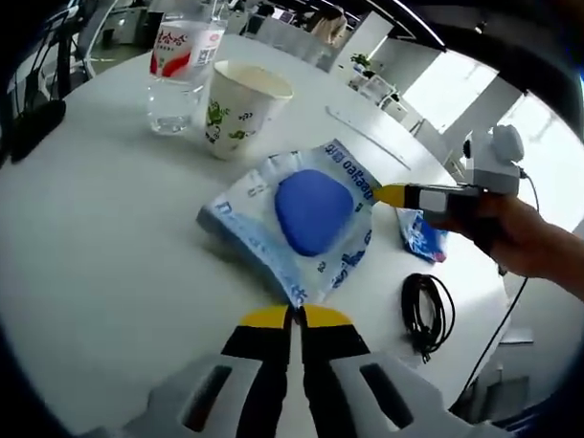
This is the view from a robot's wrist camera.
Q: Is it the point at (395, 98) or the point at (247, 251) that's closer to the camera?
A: The point at (247, 251) is closest.
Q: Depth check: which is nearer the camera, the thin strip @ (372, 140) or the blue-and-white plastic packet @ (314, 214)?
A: The closer one is the blue-and-white plastic packet.
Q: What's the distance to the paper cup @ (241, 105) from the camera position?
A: The depth is 129 mm.
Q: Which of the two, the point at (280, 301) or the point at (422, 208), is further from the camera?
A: The point at (422, 208) is farther.
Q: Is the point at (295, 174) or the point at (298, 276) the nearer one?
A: It looks like the point at (298, 276) is nearer.
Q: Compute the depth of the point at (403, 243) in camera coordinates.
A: Estimated at 252 mm.
